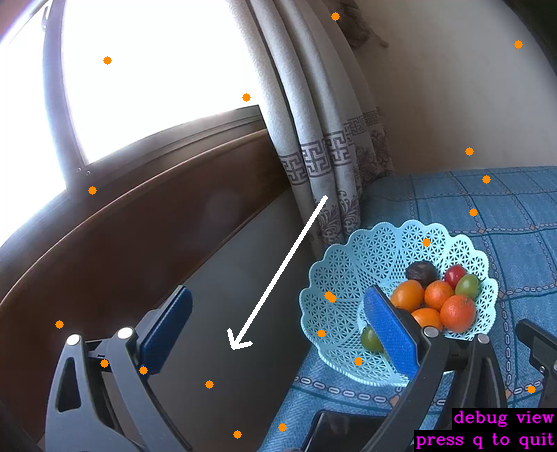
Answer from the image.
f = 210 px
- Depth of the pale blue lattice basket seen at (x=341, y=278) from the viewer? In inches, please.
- 10.2 inches
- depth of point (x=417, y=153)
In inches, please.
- 36.1 inches
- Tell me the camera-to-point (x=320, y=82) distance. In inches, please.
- 9.4 inches
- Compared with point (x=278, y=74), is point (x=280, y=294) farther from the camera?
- yes
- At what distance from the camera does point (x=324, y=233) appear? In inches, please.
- 12.9 inches
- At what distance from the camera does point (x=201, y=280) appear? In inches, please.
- 9.2 inches
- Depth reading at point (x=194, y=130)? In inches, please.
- 13.0 inches
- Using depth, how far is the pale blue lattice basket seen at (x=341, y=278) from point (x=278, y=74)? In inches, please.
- 11.5 inches
